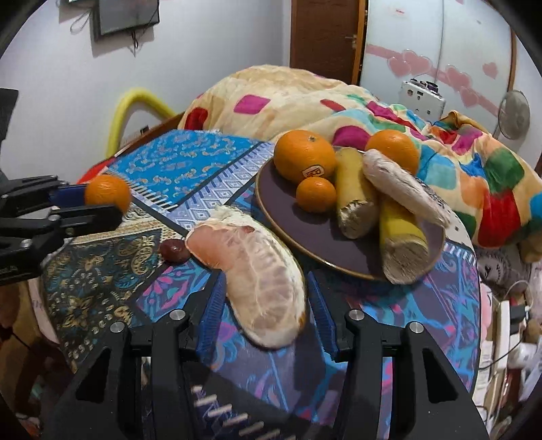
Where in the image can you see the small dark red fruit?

(174, 250)

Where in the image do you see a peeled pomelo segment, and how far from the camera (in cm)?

(250, 267), 12.2 cm

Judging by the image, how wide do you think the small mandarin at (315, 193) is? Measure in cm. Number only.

3.4

